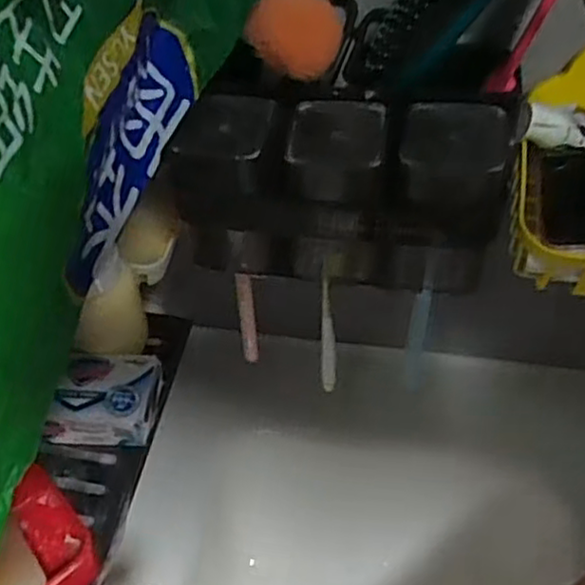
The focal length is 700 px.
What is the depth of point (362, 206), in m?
0.438
